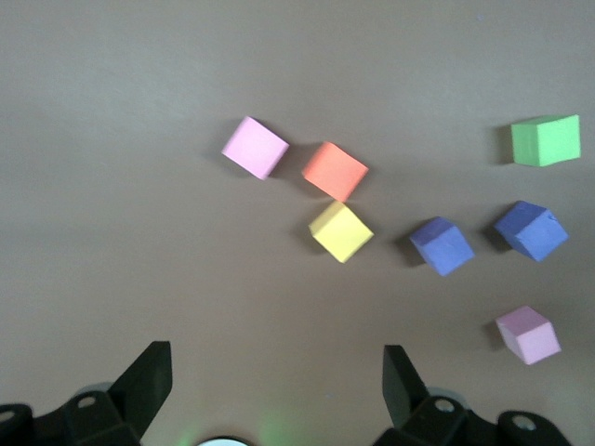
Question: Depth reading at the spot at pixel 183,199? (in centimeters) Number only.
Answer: 54.7

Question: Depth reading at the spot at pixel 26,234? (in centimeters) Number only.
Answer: 54.5

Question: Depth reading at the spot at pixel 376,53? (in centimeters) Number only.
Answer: 51.1

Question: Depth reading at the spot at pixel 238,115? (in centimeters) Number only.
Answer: 52.0

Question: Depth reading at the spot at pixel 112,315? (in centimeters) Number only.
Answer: 59.0

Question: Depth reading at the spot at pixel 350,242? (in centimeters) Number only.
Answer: 52.1

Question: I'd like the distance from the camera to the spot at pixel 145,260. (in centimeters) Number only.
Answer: 56.9

